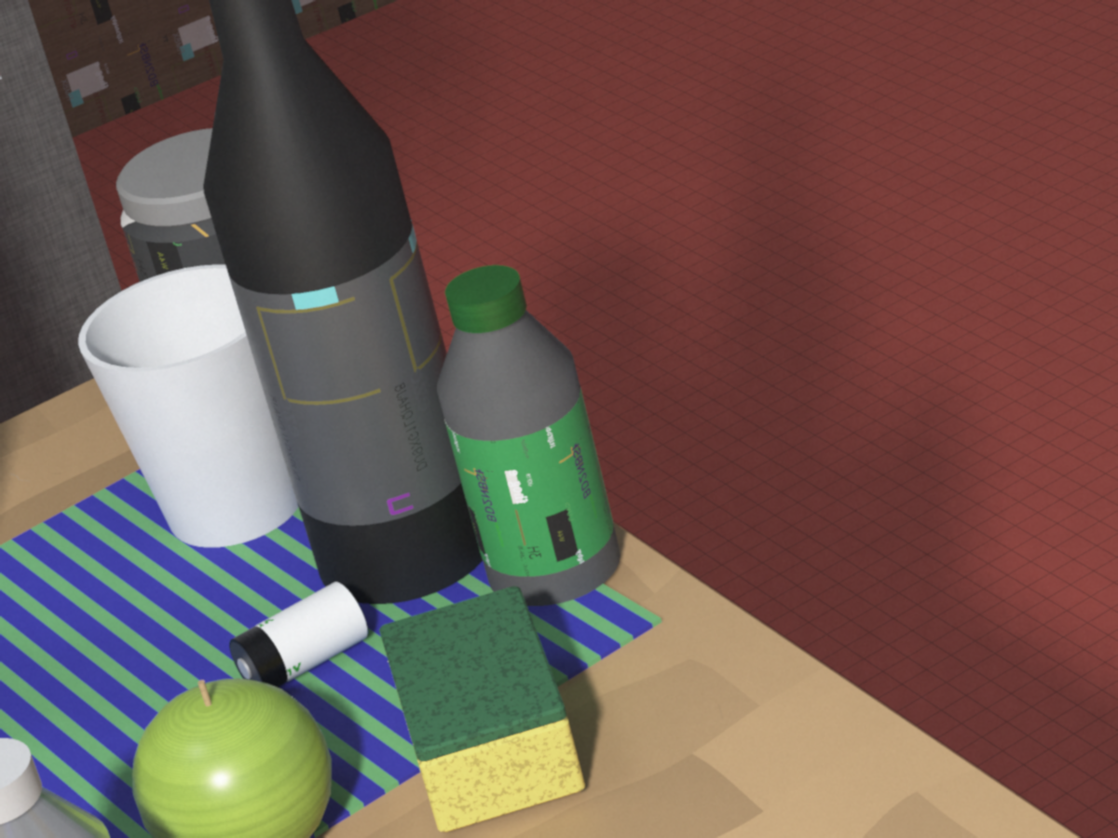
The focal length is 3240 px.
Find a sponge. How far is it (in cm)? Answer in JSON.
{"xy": [482, 709], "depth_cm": 119.2}
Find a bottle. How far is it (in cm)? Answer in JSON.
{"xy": [524, 444], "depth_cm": 127.1}
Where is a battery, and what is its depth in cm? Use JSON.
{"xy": [299, 637], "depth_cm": 129.2}
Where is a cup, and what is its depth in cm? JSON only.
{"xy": [191, 405], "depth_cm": 135.2}
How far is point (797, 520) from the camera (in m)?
2.967
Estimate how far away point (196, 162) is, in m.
1.473
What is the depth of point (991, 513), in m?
2.912
